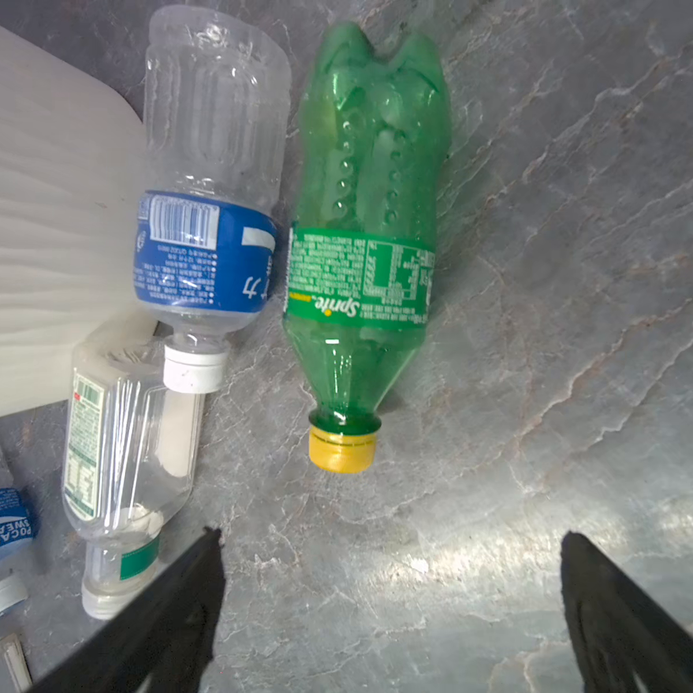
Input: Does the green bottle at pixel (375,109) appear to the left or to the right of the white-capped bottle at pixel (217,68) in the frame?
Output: right
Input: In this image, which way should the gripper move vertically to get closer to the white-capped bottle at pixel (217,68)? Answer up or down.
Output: up
